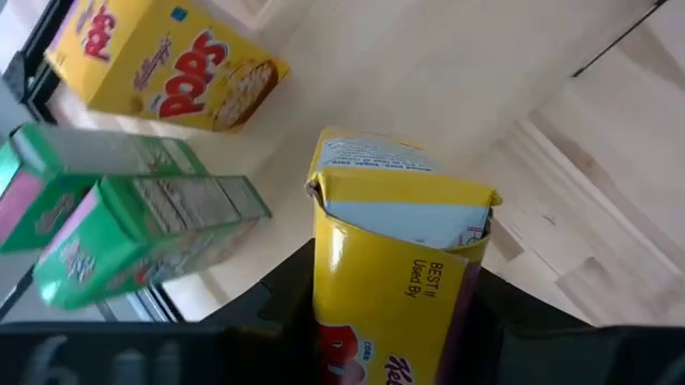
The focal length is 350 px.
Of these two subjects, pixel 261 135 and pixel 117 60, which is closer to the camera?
pixel 117 60

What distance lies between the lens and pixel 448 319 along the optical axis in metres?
0.06

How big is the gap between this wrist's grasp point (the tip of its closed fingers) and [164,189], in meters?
0.14

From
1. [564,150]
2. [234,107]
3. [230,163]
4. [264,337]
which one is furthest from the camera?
[564,150]

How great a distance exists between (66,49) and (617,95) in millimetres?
415

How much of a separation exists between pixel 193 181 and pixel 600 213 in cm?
36.0

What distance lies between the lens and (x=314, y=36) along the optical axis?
0.835 feet

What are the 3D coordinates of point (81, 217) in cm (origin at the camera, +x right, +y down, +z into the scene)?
(-12.9, 1.1, 16.8)

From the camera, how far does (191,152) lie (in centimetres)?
29.5

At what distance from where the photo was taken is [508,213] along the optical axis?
355mm

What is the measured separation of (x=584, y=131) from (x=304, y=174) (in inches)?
10.70

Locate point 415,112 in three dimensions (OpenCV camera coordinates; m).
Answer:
(0.048, -0.056, 0.235)

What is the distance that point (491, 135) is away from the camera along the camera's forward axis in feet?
0.72

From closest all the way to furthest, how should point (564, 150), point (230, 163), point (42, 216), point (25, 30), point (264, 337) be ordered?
point (264, 337) → point (42, 216) → point (230, 163) → point (564, 150) → point (25, 30)

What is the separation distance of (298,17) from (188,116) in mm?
111

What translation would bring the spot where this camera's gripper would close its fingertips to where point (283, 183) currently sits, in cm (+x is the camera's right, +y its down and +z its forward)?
(-5.8, -2.8, 16.1)

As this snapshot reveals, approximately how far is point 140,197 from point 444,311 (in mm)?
170

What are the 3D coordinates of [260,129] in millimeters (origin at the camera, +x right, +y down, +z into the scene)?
(-67, -52, 274)

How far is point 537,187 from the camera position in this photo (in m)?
0.34

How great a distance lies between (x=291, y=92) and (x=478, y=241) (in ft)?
0.75

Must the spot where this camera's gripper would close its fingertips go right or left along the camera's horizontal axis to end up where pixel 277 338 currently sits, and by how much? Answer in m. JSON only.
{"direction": "left", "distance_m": 0.020}

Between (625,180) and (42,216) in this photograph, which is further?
(625,180)

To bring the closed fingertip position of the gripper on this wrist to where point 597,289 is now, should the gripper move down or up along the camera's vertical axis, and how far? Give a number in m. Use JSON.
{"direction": "down", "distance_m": 0.072}

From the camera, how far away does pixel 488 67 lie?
0.22 metres

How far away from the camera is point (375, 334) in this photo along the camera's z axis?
6.3 centimetres

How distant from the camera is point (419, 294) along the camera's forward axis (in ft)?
0.20

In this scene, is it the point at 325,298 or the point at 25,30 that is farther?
the point at 25,30
